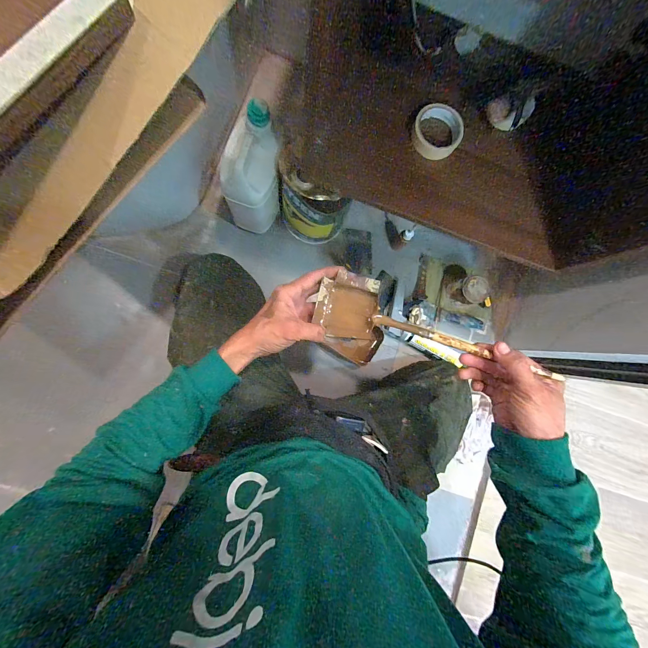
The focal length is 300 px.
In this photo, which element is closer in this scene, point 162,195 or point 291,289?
point 291,289

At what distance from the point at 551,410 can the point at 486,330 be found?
600mm

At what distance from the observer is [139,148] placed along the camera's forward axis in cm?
29.0

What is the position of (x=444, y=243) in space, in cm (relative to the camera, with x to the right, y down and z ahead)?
(33.8, -22.6, 83.9)

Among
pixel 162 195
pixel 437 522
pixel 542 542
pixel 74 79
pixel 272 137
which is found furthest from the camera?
pixel 437 522

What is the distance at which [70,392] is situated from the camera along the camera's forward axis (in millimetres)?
772

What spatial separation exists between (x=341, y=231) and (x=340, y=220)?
0.090 ft

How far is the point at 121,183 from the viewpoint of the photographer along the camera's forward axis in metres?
0.297

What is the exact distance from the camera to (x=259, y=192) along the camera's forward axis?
0.611m

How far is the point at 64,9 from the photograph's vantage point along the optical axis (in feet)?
0.753

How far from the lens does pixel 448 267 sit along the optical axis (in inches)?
33.08

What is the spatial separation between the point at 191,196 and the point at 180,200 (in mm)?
28

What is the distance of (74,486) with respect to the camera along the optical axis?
0.923ft

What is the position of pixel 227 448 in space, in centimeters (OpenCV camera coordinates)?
(-14.0, 18.1, 43.6)

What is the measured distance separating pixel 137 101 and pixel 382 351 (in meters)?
0.671

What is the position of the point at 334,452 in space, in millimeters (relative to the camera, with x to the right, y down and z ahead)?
(14, 181, 422)

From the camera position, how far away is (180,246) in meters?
0.802

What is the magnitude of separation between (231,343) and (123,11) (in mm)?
312

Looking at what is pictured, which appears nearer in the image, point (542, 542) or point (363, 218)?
point (542, 542)

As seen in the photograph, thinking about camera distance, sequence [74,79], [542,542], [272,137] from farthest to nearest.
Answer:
1. [272,137]
2. [542,542]
3. [74,79]

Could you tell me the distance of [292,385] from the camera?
0.537 metres

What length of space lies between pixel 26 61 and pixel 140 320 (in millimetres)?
711

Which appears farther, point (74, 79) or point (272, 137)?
point (272, 137)
